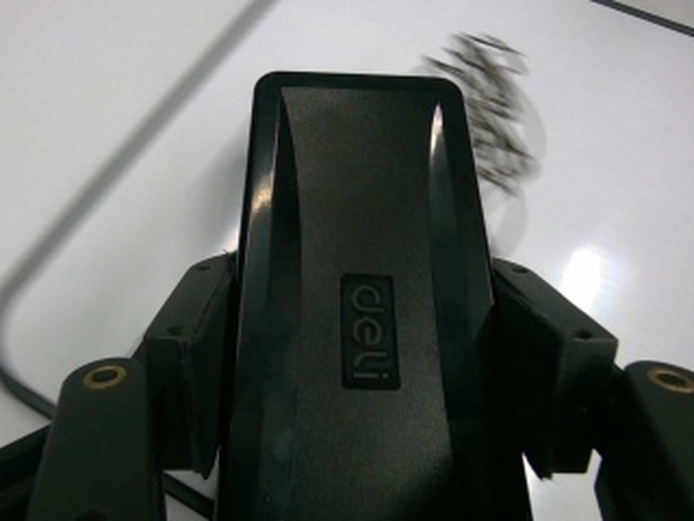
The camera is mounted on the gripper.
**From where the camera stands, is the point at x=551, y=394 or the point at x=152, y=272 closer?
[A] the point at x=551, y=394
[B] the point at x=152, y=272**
A

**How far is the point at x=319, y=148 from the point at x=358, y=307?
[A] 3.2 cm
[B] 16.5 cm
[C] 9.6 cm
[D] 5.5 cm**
A

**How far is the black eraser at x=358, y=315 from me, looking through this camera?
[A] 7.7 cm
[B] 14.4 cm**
A

